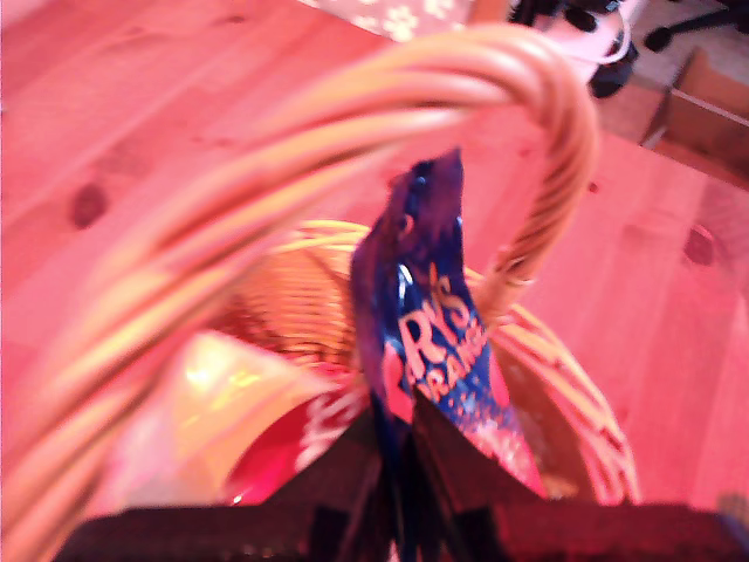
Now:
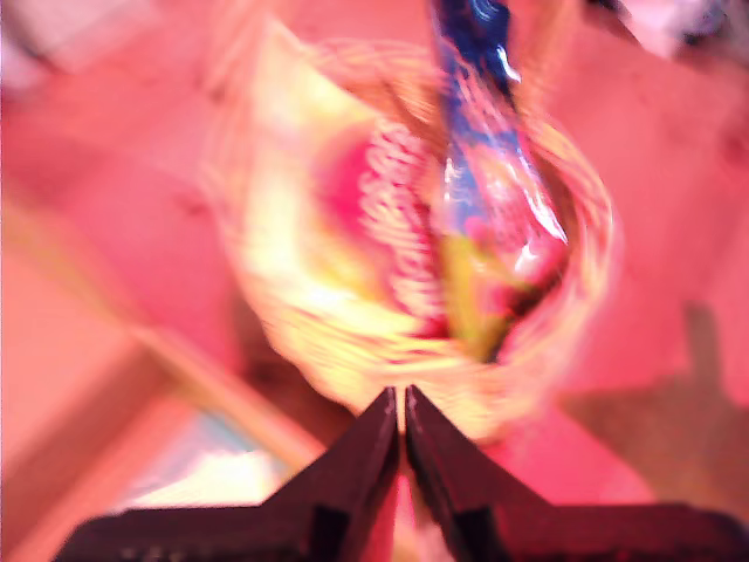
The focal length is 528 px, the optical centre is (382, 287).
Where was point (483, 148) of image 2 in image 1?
hidden
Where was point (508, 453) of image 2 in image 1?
out of view
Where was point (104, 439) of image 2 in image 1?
out of view
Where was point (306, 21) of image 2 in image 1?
[188, 116]
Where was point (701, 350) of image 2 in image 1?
hidden
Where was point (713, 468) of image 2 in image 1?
out of view
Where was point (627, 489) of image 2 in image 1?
out of view
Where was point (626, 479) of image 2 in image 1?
out of view
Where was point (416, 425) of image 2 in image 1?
on the gripper
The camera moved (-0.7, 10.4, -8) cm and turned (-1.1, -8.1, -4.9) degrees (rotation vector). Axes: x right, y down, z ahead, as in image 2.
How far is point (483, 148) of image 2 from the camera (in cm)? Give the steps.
Same point in image 1: hidden, so can't triangulate
Estimated depth: about 22.2 cm
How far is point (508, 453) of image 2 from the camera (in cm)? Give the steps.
Same point in image 1: out of view, so can't triangulate
Estimated depth: about 31.9 cm
